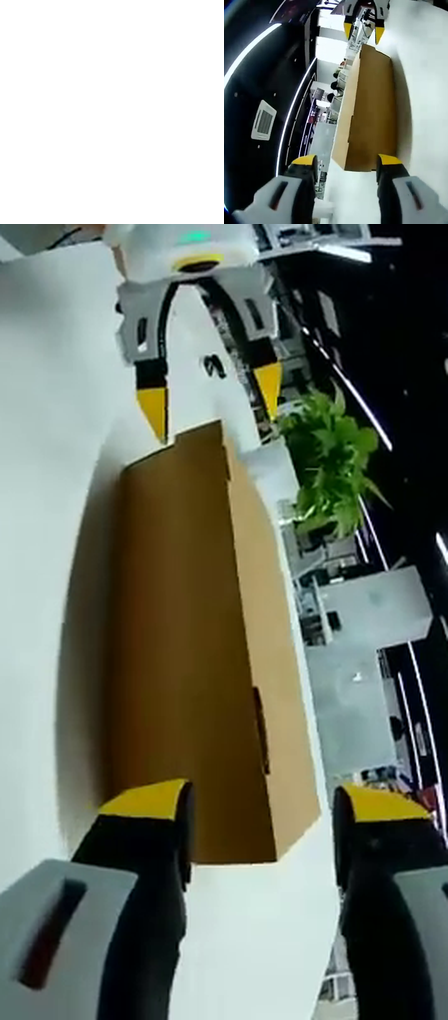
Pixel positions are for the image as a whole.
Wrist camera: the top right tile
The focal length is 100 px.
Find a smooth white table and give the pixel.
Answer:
(441, 102)

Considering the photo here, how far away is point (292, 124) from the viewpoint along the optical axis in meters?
4.741

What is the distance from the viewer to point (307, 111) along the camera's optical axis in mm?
5664

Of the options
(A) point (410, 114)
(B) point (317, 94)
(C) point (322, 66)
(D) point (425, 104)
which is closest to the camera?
(D) point (425, 104)

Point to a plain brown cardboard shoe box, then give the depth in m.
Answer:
[368, 107], 0.157 m

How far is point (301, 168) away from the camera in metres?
0.080

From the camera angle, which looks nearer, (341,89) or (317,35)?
(341,89)

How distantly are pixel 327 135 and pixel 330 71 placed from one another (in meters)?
5.177

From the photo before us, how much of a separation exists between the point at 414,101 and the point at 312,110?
139.80 inches

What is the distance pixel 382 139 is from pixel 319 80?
6600 millimetres

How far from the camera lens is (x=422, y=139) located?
9.4 cm

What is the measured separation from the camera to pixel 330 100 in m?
2.614

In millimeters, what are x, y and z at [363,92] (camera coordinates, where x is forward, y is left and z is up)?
(164, -48, 35)

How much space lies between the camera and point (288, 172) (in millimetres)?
69

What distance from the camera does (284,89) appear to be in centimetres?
311.9

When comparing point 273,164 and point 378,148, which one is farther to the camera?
point 273,164

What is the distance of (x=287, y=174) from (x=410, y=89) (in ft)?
0.712

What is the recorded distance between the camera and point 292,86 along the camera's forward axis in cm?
363.4

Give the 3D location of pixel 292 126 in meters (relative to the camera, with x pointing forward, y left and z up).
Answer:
(4.662, 2.275, -0.738)
